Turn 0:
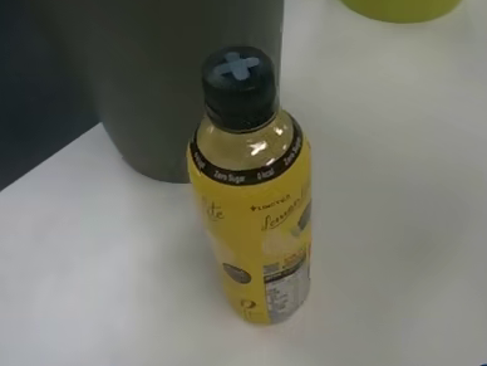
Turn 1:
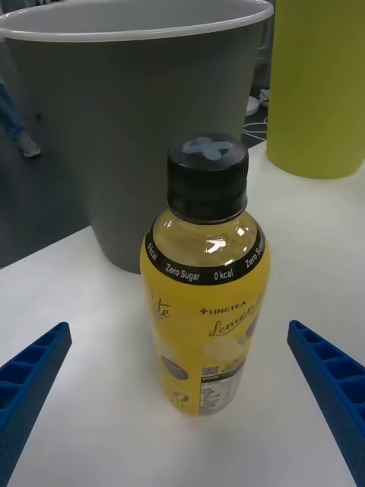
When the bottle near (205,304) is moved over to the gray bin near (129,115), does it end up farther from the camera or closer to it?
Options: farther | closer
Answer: farther
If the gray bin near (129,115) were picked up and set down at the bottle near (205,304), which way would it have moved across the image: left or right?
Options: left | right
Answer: right
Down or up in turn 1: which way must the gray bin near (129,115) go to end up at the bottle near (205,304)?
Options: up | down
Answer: down
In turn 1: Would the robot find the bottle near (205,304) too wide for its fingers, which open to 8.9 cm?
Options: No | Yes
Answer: No
